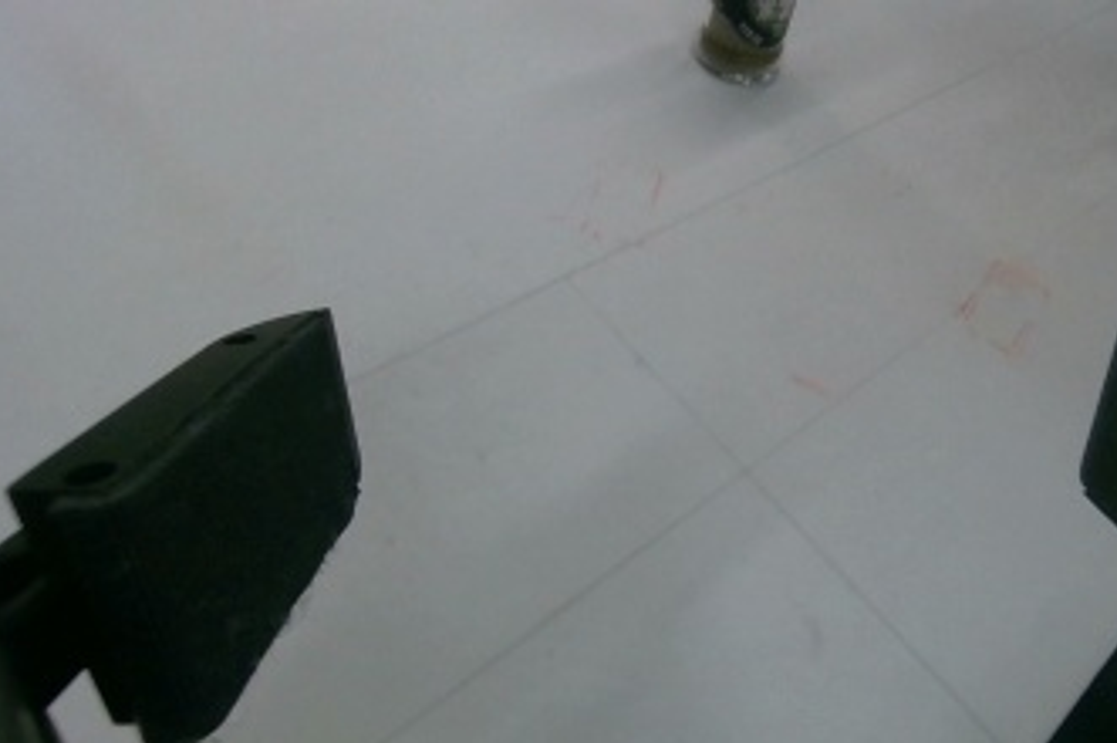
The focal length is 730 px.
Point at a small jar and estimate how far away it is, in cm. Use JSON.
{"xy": [740, 35], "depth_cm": 31.3}
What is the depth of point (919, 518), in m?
0.224
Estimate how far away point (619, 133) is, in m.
0.298
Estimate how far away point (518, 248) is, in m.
0.255
